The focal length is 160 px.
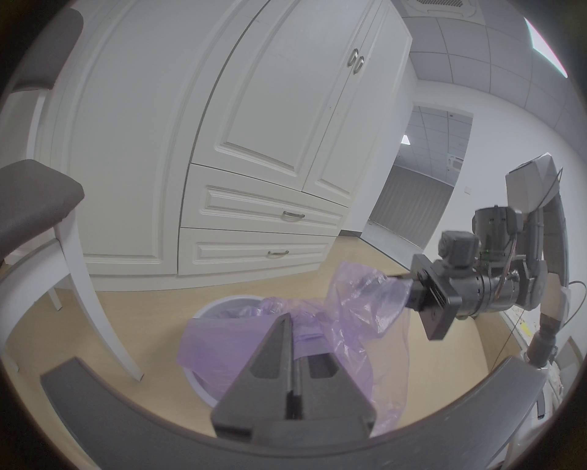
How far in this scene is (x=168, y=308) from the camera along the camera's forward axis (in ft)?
1.332

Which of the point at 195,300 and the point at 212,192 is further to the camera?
the point at 195,300

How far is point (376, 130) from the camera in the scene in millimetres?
675

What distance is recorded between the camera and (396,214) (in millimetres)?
5671

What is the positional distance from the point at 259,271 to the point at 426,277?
2.123ft

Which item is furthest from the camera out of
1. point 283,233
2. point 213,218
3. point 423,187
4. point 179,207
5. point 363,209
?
point 423,187

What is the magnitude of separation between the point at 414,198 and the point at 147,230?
23.748ft

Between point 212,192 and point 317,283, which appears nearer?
point 212,192

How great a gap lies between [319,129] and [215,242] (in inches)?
21.21

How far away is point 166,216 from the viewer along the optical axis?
35.9cm

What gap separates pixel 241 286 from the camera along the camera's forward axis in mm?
648

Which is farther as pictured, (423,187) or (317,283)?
(423,187)

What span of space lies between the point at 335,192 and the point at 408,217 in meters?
6.384

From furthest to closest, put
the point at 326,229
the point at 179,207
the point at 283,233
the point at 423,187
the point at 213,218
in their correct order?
1. the point at 423,187
2. the point at 326,229
3. the point at 283,233
4. the point at 213,218
5. the point at 179,207

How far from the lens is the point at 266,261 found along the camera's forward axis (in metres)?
0.686

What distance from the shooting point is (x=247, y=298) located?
1.019 feet

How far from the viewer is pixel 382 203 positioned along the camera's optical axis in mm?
6026

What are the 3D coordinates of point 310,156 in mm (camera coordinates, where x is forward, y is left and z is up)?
(544, -64, 291)

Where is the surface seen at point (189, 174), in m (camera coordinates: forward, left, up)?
(0.348, 0.266, 0.157)

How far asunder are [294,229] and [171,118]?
57.4 cm

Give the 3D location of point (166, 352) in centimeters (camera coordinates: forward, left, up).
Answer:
(28.9, 33.9, -31.0)

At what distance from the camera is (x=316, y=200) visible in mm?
676

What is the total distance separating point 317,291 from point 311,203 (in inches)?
18.20
